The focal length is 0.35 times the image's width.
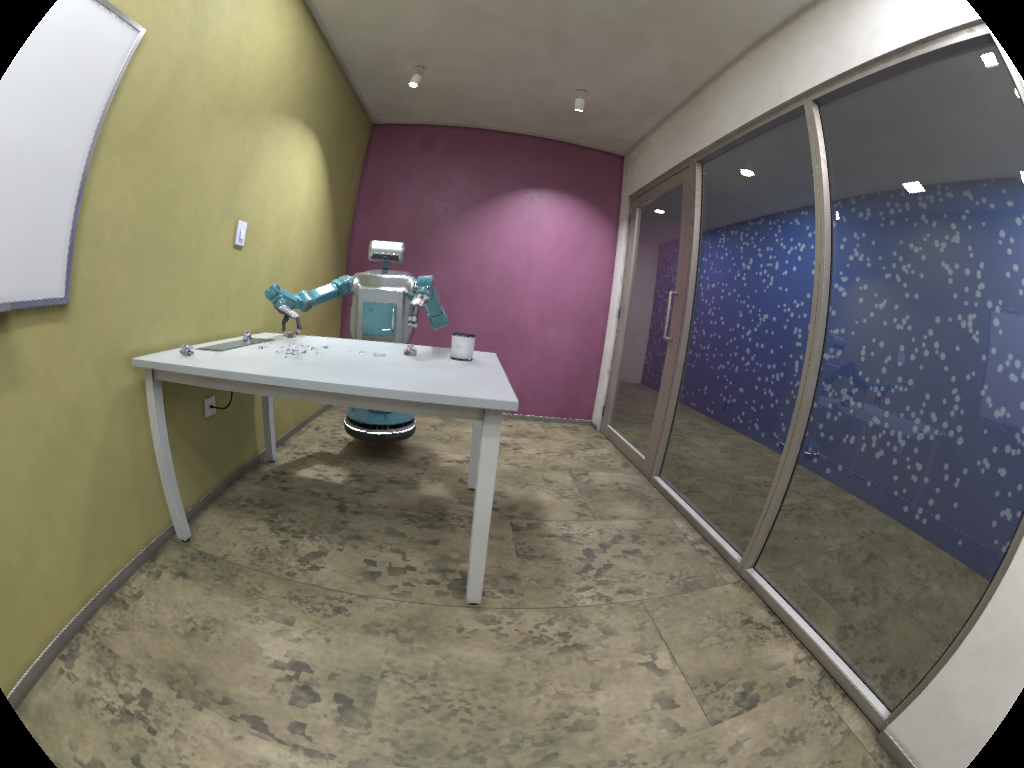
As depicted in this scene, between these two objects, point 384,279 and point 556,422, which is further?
point 556,422

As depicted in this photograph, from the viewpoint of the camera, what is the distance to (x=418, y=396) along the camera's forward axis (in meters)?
0.855

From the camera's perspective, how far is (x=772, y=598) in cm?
100.1

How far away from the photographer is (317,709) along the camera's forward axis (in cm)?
53.9

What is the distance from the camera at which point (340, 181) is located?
2322 mm

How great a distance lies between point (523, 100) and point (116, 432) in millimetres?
3158

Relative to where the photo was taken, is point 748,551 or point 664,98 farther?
point 664,98

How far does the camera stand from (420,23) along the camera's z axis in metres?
1.288

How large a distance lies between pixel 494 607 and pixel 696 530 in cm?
119.5

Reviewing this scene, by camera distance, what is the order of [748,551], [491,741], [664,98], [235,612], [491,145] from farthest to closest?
1. [491,145]
2. [664,98]
3. [748,551]
4. [235,612]
5. [491,741]

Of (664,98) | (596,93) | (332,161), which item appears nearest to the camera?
(664,98)

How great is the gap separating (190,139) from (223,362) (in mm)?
942

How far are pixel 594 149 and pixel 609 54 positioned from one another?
1.431 meters

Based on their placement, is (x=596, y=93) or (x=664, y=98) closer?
(x=664, y=98)

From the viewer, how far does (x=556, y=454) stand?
257.9cm

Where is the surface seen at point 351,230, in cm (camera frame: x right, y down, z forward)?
(-144.7, -138.4, 281.3)

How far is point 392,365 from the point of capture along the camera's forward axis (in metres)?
1.154

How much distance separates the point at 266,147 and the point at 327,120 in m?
0.794

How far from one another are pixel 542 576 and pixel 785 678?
40.27 inches

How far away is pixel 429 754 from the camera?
49.9 cm

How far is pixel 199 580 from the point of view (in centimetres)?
78.5

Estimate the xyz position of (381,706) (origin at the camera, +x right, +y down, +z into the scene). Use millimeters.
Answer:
(-334, 825, 611)

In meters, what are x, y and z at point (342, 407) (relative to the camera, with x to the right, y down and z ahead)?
(-1.515, 0.210, 2.961)
